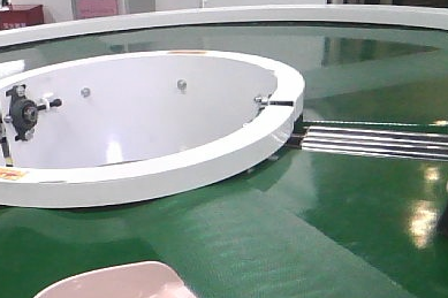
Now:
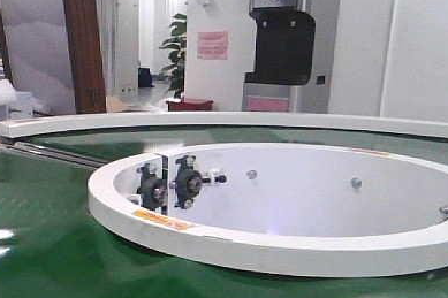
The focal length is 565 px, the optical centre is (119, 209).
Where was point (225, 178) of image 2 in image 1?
[60, 102]
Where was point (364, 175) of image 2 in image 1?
[187, 76]
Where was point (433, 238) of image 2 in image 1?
[245, 140]
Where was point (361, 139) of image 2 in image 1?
[183, 35]
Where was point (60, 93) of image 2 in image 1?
out of view
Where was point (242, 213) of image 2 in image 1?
[83, 133]
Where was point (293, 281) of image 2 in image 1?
[129, 207]
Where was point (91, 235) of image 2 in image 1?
out of view
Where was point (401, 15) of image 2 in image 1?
out of view
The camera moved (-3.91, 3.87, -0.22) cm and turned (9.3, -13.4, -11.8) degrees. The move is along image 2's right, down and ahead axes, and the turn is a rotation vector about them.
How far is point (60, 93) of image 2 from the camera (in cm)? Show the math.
In image 1: out of view, so can't triangulate
Depth ≈ 215.5 cm
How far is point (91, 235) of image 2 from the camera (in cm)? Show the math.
In image 1: out of view, so can't triangulate
Depth ≈ 74.5 cm
